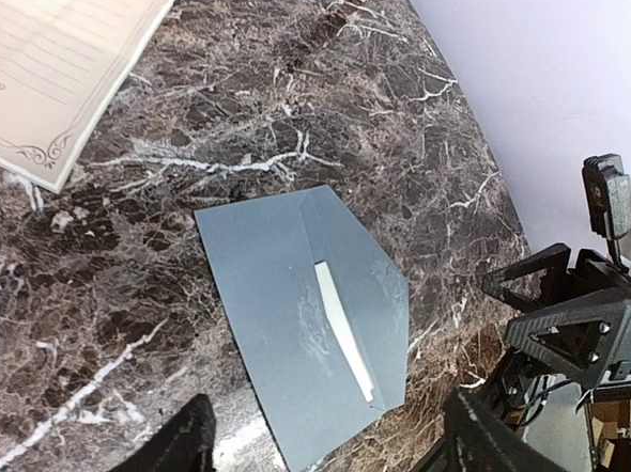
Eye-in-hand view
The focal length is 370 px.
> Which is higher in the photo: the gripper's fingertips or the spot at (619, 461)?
the gripper's fingertips
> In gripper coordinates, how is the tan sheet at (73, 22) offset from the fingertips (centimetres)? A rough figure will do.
left: 21, up: 14 and forward: 21
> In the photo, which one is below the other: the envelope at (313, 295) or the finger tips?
the finger tips
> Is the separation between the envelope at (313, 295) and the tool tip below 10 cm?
no
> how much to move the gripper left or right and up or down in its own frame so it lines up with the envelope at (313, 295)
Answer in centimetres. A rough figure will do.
left: 1 and down: 9
